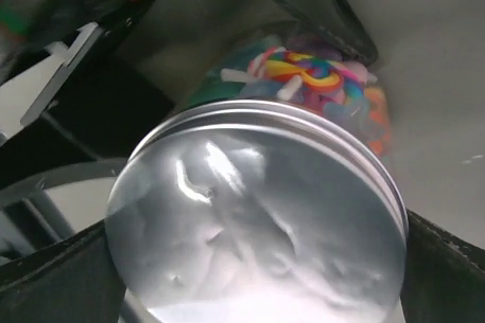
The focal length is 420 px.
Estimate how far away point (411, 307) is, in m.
0.125
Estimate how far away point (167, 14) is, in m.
0.180
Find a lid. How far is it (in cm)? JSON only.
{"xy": [256, 221], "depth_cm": 10.5}
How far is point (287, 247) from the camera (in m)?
0.106
